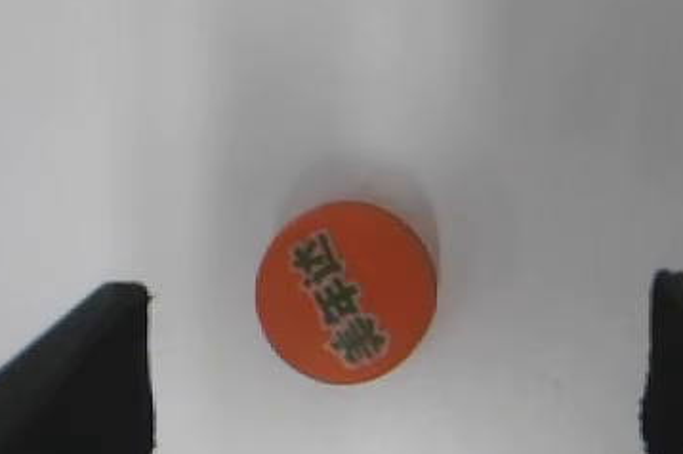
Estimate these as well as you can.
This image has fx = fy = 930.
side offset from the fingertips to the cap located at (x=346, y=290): left 0.008 meters
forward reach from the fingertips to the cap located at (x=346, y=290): 0.024 meters
